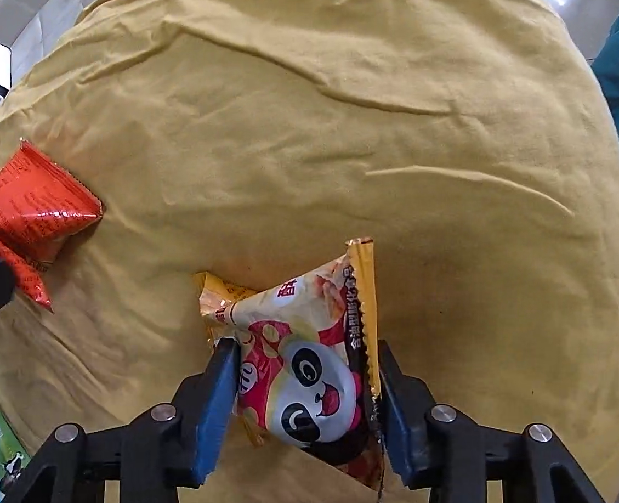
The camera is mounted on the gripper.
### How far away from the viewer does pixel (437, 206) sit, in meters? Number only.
0.106

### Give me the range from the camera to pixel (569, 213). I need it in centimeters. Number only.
9.6

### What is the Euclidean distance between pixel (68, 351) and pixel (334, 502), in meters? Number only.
0.168

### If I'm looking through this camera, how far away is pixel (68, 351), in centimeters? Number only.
15.3

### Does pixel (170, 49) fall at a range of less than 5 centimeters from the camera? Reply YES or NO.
NO

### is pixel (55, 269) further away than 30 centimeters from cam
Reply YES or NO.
NO

